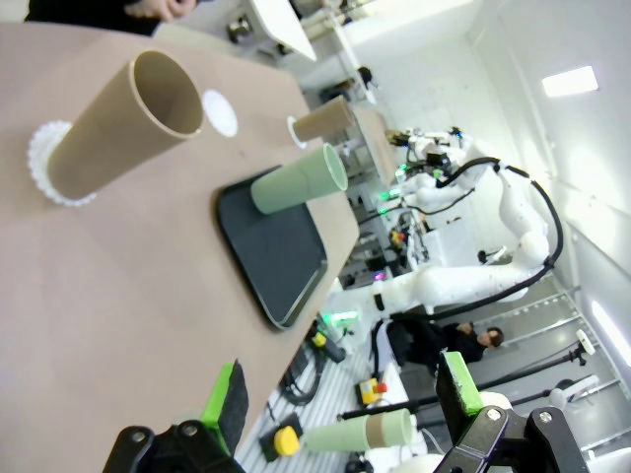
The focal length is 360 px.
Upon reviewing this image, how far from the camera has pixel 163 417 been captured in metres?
0.325

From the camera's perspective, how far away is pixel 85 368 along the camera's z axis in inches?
10.48

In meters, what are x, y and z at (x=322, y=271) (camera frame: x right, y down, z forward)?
(0.016, 0.066, 0.801)

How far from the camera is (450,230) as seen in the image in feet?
8.984

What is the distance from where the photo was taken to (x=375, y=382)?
1.157 m

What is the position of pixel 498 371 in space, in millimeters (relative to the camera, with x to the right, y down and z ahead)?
(2096, 1490, 3565)

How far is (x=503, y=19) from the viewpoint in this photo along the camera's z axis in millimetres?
3094

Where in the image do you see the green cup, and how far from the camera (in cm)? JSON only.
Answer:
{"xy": [299, 178], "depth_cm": 59.0}

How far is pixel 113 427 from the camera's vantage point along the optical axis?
0.268 meters

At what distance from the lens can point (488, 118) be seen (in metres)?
4.226

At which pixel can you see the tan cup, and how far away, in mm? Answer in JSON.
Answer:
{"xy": [122, 124], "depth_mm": 230}

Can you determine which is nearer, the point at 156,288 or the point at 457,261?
the point at 156,288

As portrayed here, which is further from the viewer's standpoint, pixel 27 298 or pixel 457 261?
pixel 457 261

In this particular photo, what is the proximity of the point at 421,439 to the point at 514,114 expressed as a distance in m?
4.202

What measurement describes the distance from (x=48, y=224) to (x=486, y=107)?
499.6 centimetres

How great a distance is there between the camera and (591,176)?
2.864 metres

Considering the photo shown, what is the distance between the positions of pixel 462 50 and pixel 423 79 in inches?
28.34

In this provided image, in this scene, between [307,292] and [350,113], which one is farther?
[350,113]

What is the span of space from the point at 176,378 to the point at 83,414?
12.9cm
